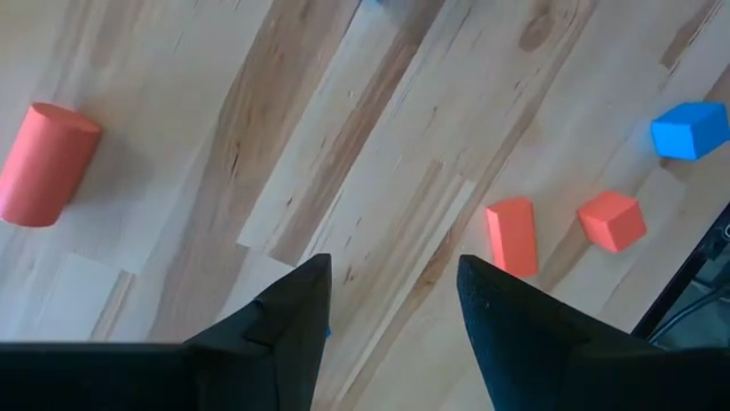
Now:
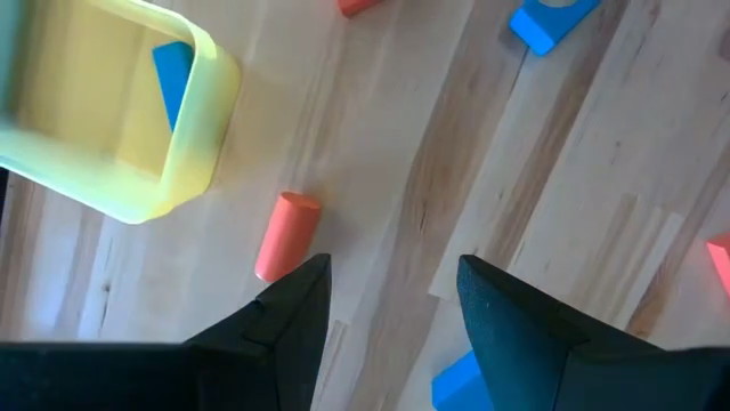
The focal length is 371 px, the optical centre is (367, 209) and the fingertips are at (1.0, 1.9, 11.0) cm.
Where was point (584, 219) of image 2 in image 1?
[397, 179]
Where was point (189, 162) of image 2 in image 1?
out of view
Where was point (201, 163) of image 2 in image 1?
out of view
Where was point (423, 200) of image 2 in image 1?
[237, 140]
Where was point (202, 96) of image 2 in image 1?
out of view
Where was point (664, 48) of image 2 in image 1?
[483, 26]
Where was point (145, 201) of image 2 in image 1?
out of view
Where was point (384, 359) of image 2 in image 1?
[182, 311]
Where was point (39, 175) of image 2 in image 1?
out of view
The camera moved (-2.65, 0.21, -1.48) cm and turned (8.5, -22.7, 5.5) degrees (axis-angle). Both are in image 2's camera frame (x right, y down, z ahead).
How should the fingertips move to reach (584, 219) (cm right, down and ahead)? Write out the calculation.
Match in image 1: (397, 179)
Lens distortion: small, but the shift is too small to rely on once the turn is undone
Estimated depth ≈ 24.2 cm
Right of the camera ≈ 14.3 cm
Down from the camera ≈ 0.7 cm
Offset = (right, down, depth) − fingertips = (14.3, 0.7, 24.2) − (1.0, 1.9, 11.0) = (13.3, -1.2, 13.2) cm
Between the fingers? no
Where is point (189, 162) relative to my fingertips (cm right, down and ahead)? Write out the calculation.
Match in image 1: out of view, so can't triangulate
Estimated depth ≈ 23.6 cm
Right of the camera = (x − centre x) × depth / focal length = (189 − 367) × 23.6 / 371 = -11.3 cm
Down from the camera = (y − centre y) × depth / focal length = (162 − 209) × 23.6 / 371 = -3.0 cm
Offset = (right, down, depth) − fingertips = (-11.3, -3.0, 23.6) − (1.0, 1.9, 11.0) = (-12.3, -4.9, 12.6) cm
Between the fingers? no
